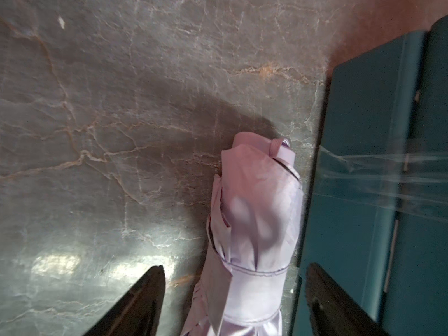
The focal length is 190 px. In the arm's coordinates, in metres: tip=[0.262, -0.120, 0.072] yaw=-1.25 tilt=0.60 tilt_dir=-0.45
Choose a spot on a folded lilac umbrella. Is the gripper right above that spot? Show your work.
Folded lilac umbrella: pixel (258, 221)
Going straight down, the gripper lands at: (222, 257)
Error right in the picture ≈ 0.017 m
Error up in the picture ≈ 0.022 m
Picture right, in the arm's axes = (cos(yaw), sin(yaw)) = (cos(-1.25), sin(-1.25)) = (0.315, -0.949)
Picture up, in the arm's axes = (-sin(yaw), cos(yaw)) = (0.949, 0.315)
Move = error right × picture right + error up × picture up = 0.017 × (0.315, -0.949) + 0.022 × (0.949, 0.315) = (0.026, -0.009) m
Goal = tip + move = (0.262, -0.120) + (0.026, -0.009) = (0.288, -0.129) m
Distance to move = √(0.026² + (-0.009)²) = 0.028 m
Lined up (within 0.02 m)? 0.028 ≥ 0.02, so no
